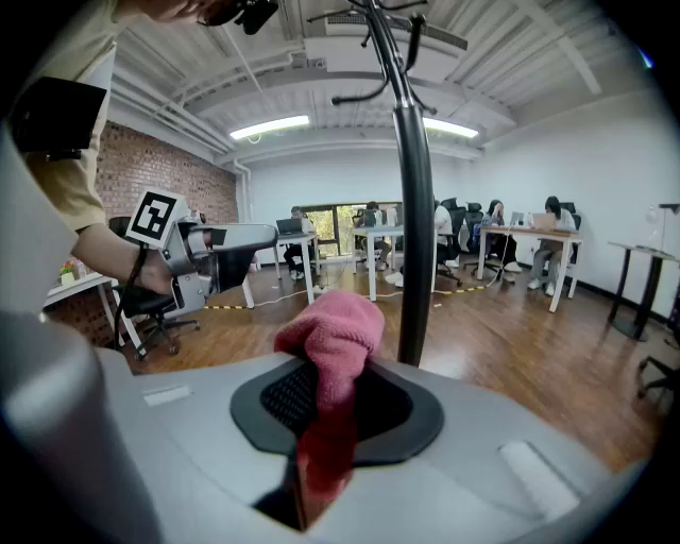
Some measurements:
What's the difference between how far the surface at 333,250 is and how far the surface at 372,213 is from the camera? (in cm) 159 centimetres
How far into the scene is the surface at 395,191, counting from the camera? (in cm) 341 centimetres
Camera-to-surface at 255,198 range? (in cm) 322 centimetres
Could you estimate how far the surface at 255,177 is from the camera? (in cm) 309 centimetres
Depth of the surface at 273,304 from the viewer? (in cm) 168 centimetres
Could you estimate how far the surface at 214,205 is from the camera? (in cm) 235 centimetres
Estimate how far the surface at 372,213 lies from the surface at 255,177 in the physical scene. (in cm) 283 centimetres
